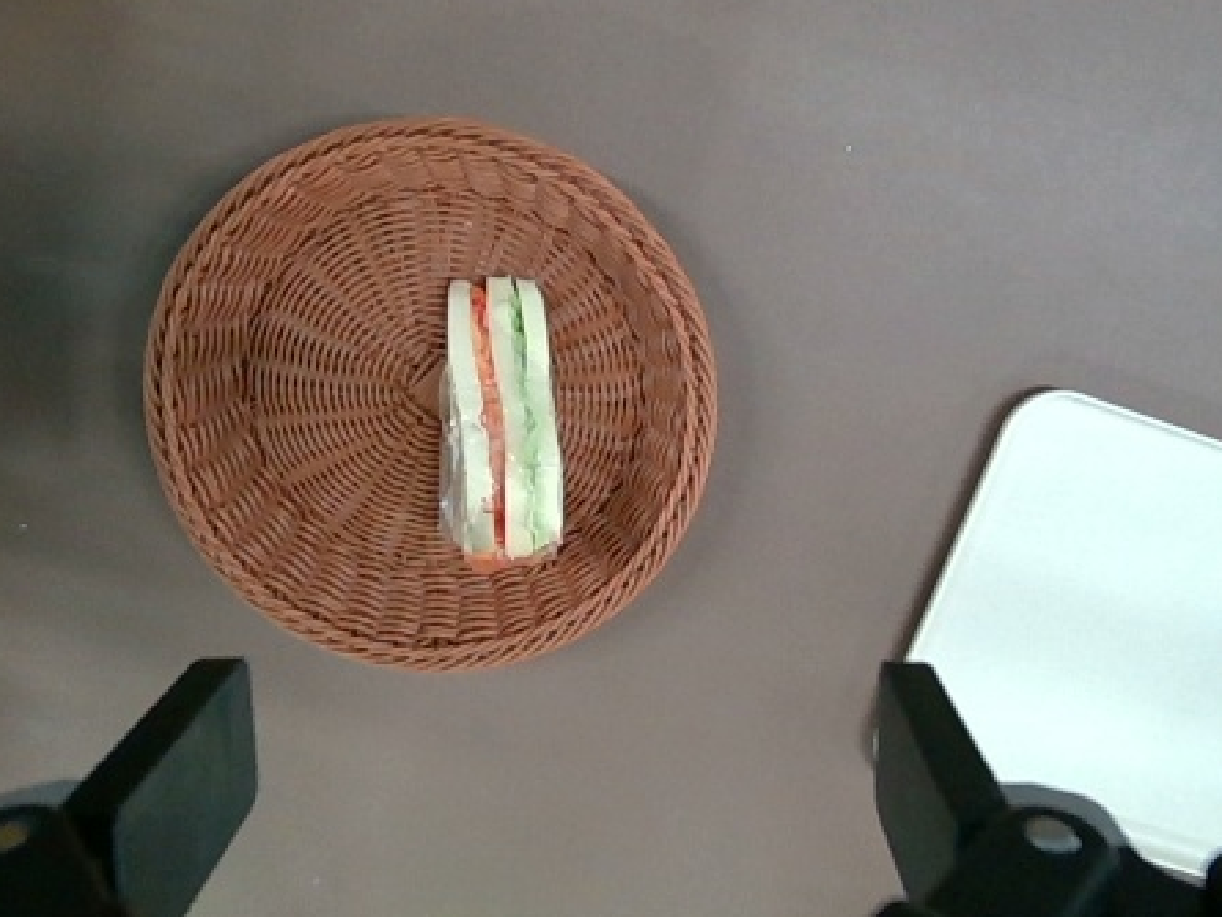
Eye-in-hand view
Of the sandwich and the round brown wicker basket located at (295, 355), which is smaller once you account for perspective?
the sandwich

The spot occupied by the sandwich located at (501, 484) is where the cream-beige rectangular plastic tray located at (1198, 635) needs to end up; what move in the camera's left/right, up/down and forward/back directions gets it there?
40.1 cm to the left / 11.2 cm up / 14.1 cm back

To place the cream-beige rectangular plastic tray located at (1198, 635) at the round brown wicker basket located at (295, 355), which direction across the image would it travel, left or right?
left

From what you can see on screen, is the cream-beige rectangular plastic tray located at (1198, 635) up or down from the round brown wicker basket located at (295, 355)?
down

